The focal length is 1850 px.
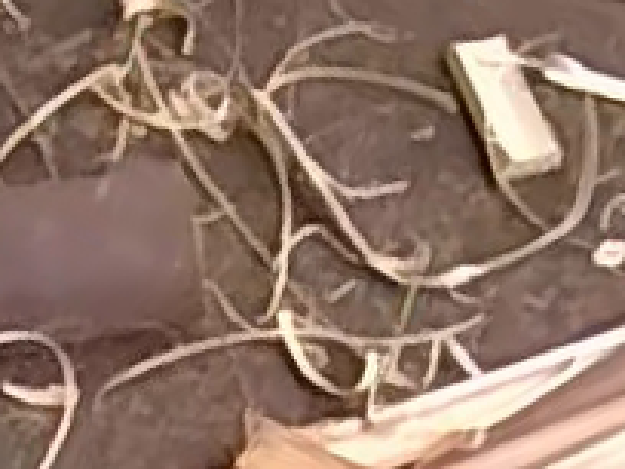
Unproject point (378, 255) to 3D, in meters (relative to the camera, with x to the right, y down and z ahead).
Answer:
(0.027, 0.009, 0.753)

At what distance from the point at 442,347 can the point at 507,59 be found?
0.502 feet

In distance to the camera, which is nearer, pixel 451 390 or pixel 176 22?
pixel 451 390

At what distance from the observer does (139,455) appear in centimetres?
69.5

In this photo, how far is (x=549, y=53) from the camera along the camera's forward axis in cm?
79.4

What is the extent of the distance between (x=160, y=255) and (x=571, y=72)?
0.696 ft

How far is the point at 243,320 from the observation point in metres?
0.73

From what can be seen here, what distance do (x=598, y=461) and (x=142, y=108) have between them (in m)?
0.26

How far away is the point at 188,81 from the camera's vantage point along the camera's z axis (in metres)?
0.81

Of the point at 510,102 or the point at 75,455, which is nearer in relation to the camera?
the point at 75,455

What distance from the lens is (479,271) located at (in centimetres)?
74.1

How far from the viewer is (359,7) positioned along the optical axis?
2.783ft

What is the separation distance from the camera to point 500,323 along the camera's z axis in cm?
73.2

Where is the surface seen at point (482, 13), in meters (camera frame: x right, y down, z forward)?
(0.076, -0.098, 0.833)

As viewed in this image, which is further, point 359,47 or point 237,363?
point 359,47

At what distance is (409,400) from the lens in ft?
2.29

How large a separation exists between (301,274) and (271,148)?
2.51 inches

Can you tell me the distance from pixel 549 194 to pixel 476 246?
0.05 m

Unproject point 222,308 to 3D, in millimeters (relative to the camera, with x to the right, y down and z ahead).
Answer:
(-35, 29, 725)

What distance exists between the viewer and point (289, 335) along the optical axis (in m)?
0.72

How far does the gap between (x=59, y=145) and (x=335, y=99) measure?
0.403 feet
